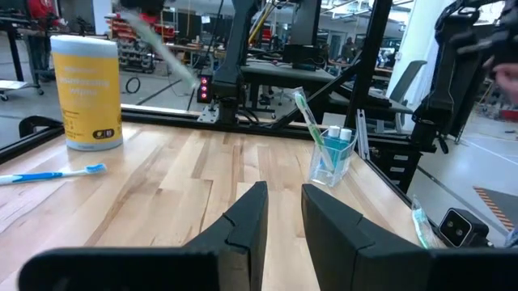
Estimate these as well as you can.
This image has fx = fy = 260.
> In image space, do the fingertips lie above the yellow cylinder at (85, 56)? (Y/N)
N
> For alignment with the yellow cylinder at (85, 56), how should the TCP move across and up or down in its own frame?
left by 11.3 inches, up by 2.0 inches
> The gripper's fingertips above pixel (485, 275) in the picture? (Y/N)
Y
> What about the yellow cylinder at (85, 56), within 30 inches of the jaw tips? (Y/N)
Y
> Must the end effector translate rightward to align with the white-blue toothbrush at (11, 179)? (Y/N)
N
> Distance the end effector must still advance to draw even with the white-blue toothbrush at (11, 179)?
9.0 inches
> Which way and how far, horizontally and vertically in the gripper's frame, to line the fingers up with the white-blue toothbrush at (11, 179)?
left by 14.2 inches, down by 4.3 inches
